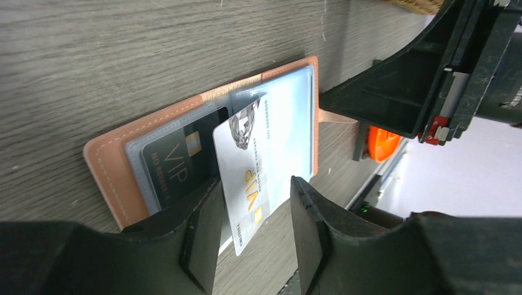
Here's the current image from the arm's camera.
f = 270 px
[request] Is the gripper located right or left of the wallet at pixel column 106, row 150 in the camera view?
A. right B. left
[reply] A
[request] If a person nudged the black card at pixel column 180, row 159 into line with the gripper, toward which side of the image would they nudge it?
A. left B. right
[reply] B
